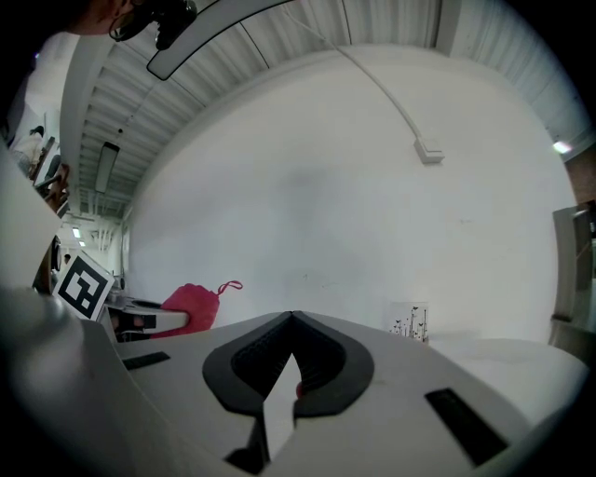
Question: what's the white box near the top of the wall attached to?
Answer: It's on the white wall, at the end of a conduit that runs up to the ceiling.

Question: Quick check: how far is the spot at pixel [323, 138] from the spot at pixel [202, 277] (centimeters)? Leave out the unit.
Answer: 84.7

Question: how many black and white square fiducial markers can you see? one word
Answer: One

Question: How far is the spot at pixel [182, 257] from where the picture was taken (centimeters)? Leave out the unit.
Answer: 71.7

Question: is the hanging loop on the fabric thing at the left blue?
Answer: No, the loop is red, like the fabric it's attached to.

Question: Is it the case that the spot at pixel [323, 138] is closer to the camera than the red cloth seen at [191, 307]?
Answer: Nope

